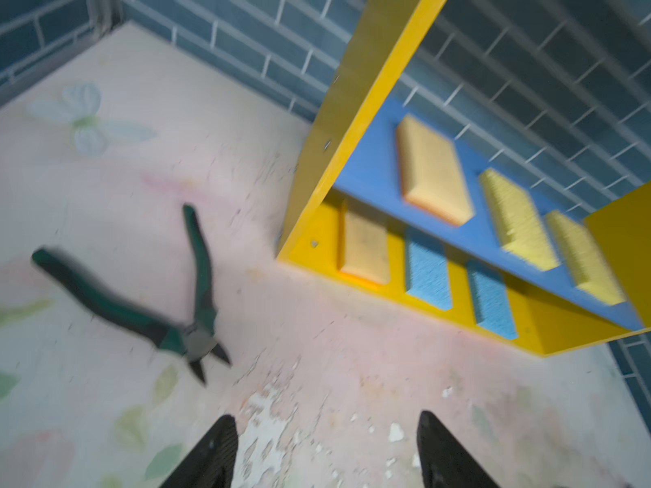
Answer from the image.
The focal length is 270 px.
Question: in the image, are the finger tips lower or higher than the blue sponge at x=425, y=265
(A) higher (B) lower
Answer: B

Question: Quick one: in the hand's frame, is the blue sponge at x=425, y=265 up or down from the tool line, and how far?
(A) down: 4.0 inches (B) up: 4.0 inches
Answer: A

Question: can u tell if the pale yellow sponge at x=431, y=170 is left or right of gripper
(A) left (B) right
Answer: B

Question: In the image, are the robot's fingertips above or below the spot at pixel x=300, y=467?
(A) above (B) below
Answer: A

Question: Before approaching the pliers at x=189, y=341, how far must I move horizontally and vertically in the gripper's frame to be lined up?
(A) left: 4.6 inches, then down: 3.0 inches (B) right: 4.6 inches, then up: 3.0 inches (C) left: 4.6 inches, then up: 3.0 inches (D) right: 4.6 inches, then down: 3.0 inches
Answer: A

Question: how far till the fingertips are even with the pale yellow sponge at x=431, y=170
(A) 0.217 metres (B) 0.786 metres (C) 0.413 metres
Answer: A

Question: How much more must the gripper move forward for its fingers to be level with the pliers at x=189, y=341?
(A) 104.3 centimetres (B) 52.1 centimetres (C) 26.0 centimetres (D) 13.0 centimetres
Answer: D

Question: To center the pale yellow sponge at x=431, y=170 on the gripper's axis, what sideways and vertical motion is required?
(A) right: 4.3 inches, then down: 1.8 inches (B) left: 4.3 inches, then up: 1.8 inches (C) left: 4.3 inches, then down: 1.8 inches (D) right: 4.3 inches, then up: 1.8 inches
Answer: D

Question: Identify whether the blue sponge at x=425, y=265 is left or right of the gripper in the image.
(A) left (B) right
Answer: B

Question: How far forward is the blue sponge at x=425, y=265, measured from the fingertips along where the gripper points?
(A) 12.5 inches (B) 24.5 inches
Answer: A

